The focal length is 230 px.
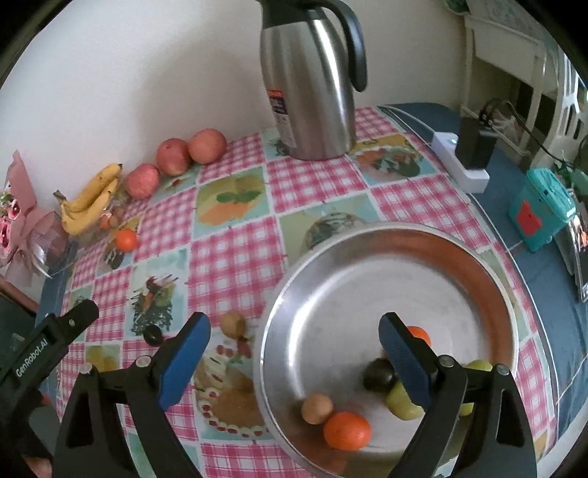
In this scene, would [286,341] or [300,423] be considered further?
[286,341]

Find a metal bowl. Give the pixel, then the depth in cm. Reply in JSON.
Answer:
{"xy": [367, 239], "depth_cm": 20.5}

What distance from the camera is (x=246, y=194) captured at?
31.0 centimetres

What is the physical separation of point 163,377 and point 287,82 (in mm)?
315

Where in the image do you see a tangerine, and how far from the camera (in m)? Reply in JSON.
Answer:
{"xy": [346, 430], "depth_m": 0.120}

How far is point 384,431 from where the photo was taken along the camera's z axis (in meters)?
0.134

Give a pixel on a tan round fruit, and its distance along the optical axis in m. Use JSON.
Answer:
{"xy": [316, 408], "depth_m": 0.143}

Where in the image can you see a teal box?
(538, 209)

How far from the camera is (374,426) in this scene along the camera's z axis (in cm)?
13.9

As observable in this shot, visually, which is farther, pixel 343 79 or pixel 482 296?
pixel 343 79

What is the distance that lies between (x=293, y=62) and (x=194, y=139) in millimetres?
238

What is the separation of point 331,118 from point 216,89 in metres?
0.241

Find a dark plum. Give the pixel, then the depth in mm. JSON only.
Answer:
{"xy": [378, 374], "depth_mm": 145}

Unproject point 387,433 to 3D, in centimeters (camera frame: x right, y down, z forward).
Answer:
(7.9, 15.2, 13.2)

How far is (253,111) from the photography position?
1.262 ft

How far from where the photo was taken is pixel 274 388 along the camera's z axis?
0.513 ft

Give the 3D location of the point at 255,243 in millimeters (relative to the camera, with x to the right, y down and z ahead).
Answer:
(-44, -11, 263)

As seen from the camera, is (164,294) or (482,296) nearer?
(482,296)

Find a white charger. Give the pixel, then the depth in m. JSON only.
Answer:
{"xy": [456, 164], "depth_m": 0.237}

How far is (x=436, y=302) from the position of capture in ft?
0.595

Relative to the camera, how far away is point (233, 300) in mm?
231

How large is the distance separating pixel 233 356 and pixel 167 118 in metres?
0.443

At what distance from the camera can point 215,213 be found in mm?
304
